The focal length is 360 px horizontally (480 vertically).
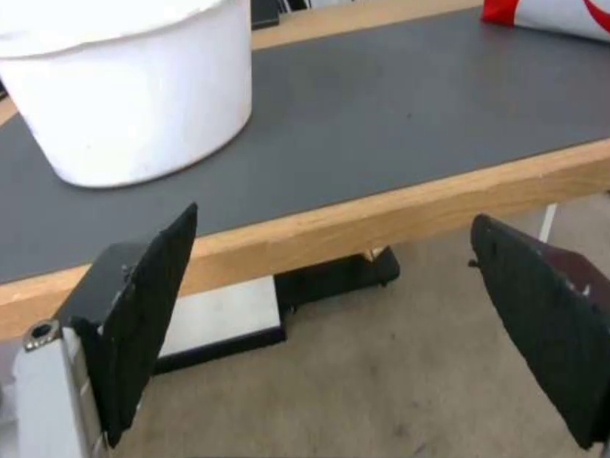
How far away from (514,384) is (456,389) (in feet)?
0.513

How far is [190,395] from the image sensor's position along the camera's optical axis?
1.091 meters

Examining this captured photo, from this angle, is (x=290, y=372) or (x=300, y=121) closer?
(x=300, y=121)

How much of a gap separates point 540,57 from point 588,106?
11.0 cm

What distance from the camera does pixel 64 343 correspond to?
0.074m

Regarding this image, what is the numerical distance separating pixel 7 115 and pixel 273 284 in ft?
2.503

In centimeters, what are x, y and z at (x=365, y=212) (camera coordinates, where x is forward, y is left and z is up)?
(24.2, -4.0, 0.8)

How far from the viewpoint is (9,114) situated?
0.489 metres

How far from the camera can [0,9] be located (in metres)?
0.717

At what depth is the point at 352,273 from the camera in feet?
4.224

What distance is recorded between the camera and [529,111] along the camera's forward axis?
30.7cm

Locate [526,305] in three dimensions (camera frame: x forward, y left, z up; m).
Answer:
(0.097, -0.060, -0.016)

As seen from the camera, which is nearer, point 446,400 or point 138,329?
point 138,329

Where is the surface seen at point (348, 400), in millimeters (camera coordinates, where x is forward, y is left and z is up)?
(1003, -121, -357)

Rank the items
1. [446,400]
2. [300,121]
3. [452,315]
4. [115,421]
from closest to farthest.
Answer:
[115,421] < [300,121] < [446,400] < [452,315]

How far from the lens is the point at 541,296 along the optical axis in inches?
3.61

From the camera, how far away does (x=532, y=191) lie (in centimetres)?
25.3

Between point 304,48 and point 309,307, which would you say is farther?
point 309,307

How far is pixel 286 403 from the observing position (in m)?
1.028

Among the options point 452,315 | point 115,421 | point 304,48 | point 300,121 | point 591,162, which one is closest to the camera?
point 115,421

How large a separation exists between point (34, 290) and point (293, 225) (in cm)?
16.8

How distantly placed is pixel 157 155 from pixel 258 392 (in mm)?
877

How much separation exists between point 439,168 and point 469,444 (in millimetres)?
820
